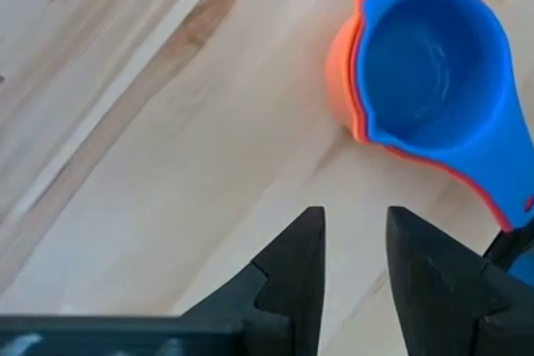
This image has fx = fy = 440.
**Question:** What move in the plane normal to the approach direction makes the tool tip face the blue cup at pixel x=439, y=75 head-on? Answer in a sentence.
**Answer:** Aiming the tool tip at the blue cup at pixel x=439, y=75 without moving forward requires 0.054 m to the right and 0.012 m up.

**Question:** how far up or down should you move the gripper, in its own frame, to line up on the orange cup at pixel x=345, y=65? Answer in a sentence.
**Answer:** In the end effector's frame, the vertical correction needed to align with the orange cup at pixel x=345, y=65 is 0.025 m up.

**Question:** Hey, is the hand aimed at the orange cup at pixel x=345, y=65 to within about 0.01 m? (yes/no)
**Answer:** no

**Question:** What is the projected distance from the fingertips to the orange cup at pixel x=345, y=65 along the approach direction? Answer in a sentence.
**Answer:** Along the tool axis, the orange cup at pixel x=345, y=65 sits beyond the tool tip by 0.097 m.

